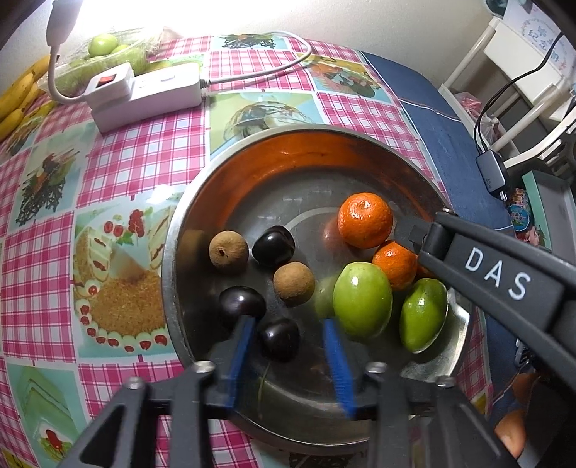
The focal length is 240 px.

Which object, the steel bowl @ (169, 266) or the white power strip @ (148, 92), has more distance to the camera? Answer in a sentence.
The white power strip is further.
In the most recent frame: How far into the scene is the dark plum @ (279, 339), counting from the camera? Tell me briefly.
11.8 cm.
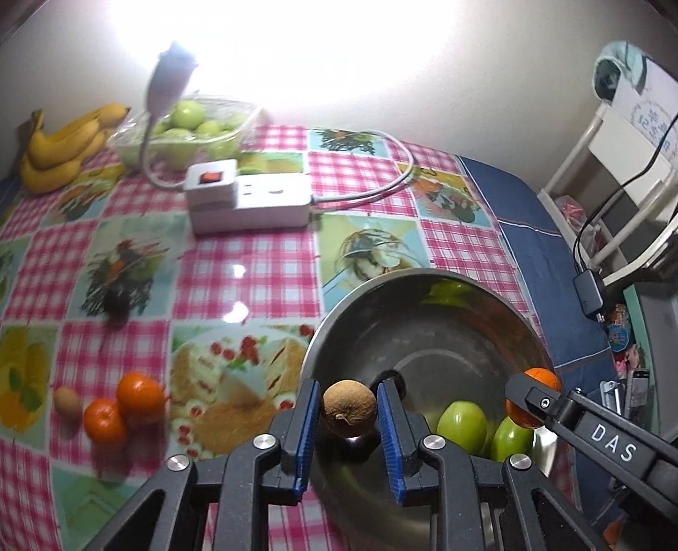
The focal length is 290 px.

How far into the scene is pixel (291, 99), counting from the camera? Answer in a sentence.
Its depth is about 37.0 cm.
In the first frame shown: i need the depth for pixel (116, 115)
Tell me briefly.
16.3 cm.
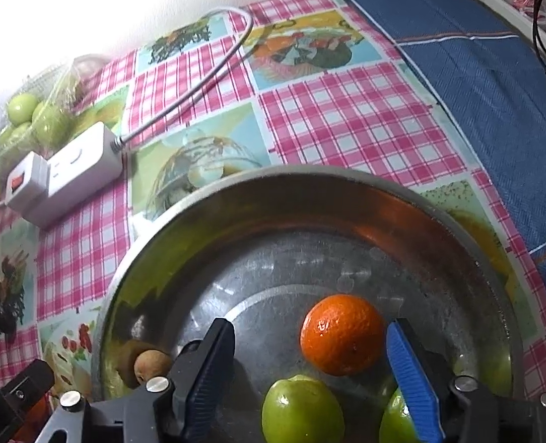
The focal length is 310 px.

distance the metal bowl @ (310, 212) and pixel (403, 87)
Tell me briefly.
Around 14.0 cm, point to point.
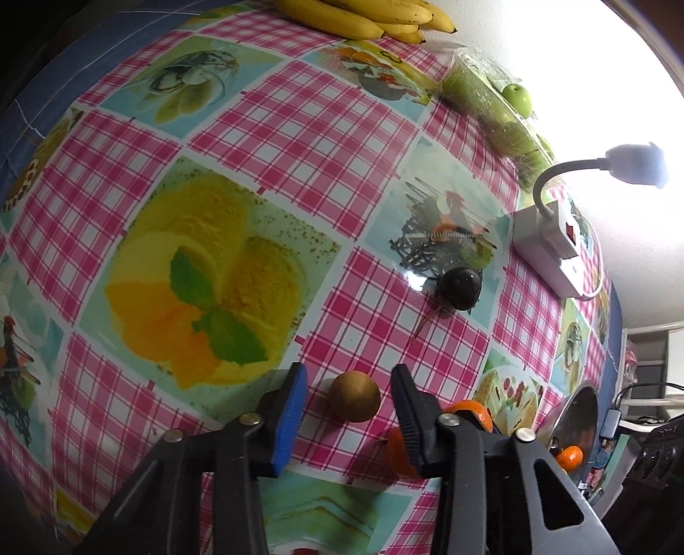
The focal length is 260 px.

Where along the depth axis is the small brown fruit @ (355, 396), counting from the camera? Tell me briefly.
About 11.3 cm from the camera.
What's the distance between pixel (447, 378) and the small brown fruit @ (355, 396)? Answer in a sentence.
The distance is about 7.6 cm.
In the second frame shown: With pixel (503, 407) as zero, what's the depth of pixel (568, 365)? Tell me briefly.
by 4.2 cm
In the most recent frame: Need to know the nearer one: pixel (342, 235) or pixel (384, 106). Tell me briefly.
Pixel (342, 235).
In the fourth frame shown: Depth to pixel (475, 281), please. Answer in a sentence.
Its depth is about 14.8 cm.
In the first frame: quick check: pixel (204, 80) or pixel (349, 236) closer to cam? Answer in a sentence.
That would be pixel (349, 236).
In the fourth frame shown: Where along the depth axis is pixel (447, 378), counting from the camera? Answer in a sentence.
It's roughly 15.7 cm from the lens.
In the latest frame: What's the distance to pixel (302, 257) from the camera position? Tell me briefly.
13.3 cm, roughly.
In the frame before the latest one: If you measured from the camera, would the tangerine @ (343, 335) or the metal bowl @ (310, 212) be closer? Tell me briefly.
the tangerine
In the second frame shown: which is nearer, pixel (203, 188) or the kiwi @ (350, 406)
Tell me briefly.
Going with the kiwi @ (350, 406).
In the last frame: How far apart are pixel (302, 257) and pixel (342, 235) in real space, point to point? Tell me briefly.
Estimated: 2.6 cm.
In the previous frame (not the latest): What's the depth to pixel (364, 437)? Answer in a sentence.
It's roughly 12.9 cm from the lens.
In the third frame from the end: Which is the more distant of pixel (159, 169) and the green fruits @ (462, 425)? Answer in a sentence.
Pixel (159, 169) sits farther back.
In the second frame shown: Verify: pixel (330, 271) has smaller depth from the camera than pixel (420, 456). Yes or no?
no
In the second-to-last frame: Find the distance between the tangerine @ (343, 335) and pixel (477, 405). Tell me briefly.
Looks like 7.3 cm.
